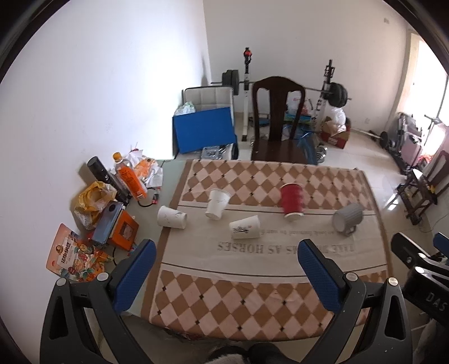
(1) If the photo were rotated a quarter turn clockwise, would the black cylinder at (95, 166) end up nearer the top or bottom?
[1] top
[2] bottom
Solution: 1
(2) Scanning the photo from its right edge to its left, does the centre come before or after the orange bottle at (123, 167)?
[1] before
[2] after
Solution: 1
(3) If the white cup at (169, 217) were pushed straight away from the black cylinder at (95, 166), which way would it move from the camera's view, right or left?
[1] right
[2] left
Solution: 1
